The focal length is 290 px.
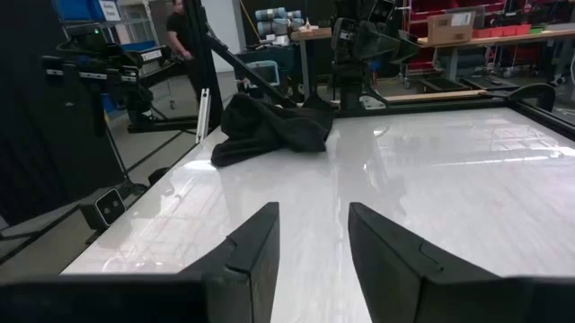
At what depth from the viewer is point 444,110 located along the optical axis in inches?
28.31

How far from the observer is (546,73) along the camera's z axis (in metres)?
3.040

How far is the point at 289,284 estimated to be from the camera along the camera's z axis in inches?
11.34

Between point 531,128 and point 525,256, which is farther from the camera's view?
point 531,128

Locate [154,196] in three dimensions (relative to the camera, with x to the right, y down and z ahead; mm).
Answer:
(-221, 56, 477)

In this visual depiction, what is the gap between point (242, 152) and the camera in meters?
0.577

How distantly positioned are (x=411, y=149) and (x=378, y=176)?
4.88 inches

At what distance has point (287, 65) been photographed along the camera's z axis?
7.668 feet

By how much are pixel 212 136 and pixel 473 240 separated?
58.6 centimetres

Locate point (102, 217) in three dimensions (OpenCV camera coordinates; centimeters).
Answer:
(-25.7, 7.5, 39.9)

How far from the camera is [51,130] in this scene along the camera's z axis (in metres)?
1.802

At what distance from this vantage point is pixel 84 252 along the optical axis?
1.192 feet

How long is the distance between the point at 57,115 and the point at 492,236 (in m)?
2.303

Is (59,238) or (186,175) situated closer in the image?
(186,175)

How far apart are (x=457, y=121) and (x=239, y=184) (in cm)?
50.3

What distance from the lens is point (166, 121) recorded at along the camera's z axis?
0.830m

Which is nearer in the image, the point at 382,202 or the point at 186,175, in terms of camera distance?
the point at 382,202
